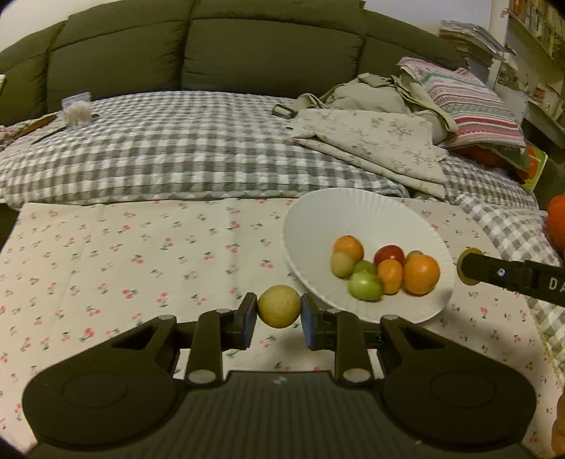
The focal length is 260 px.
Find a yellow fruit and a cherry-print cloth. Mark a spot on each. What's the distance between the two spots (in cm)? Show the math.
Yellow fruit: pixel (279, 305), depth ≈ 14.0 cm
Cherry-print cloth: pixel (141, 268), depth ≈ 26.8 cm
Offset in the image plane ≈ 15.6 cm
Depth offset = 26.8 - 14.0 = 12.8 cm
Distance = √(offset in the image plane² + depth offset²) = √(15.6² + 12.8²) = 20.2 cm
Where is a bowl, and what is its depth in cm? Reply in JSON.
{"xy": [353, 215], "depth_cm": 34.6}
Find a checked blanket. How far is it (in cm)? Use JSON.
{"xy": [177, 141], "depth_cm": 37.4}
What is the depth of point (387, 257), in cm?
28.0
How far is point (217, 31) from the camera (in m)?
0.648
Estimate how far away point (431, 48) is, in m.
0.710
